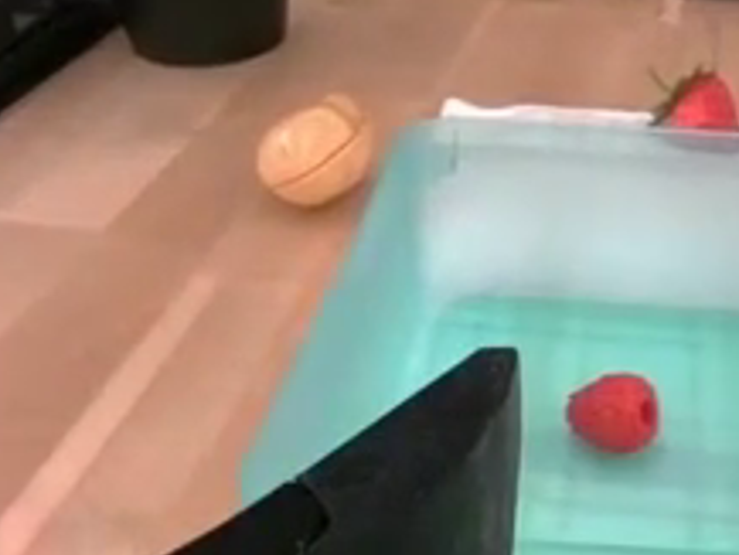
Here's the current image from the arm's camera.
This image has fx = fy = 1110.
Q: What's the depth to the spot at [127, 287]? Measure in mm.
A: 433
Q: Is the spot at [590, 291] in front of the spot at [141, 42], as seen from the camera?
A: Yes.
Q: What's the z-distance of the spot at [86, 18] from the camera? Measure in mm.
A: 629
